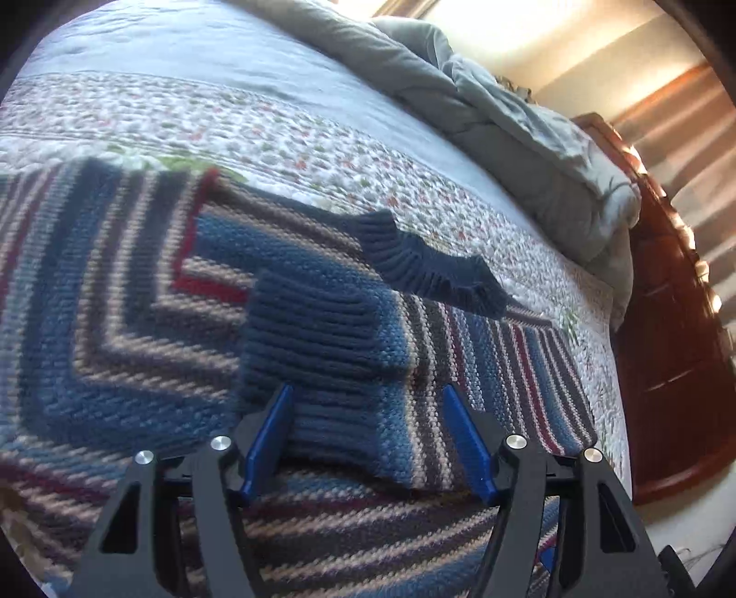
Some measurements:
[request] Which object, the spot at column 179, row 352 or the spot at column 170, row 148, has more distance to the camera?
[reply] The spot at column 170, row 148.
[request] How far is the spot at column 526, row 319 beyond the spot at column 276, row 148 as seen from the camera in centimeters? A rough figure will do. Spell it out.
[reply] Nine centimetres.
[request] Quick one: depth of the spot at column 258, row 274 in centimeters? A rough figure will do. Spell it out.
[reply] Fourteen centimetres.
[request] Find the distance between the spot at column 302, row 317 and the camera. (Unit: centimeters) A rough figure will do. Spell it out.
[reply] Fourteen centimetres.
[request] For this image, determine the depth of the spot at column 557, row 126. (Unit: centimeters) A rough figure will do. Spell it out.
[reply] Fifty centimetres.
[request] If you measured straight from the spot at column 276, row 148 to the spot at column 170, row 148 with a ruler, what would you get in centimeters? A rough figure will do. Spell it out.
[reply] Ten centimetres.
